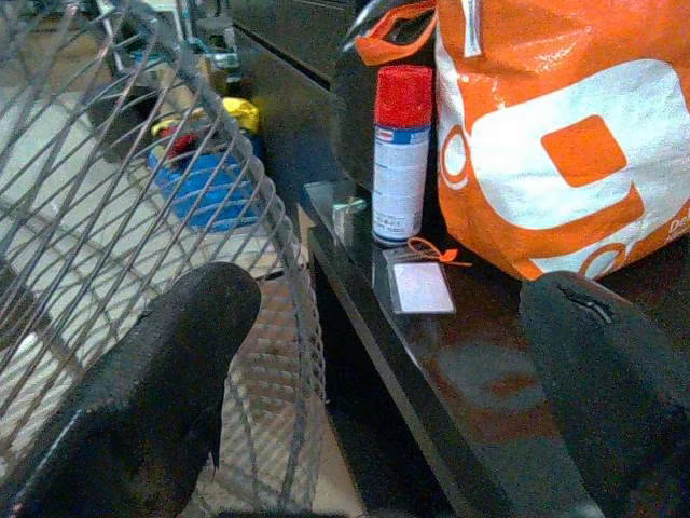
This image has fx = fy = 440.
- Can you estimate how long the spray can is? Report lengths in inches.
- 7.6 in
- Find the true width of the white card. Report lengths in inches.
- 2.1 in
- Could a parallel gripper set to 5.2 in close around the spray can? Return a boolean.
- true
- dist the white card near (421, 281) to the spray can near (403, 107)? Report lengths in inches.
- 6.9 in
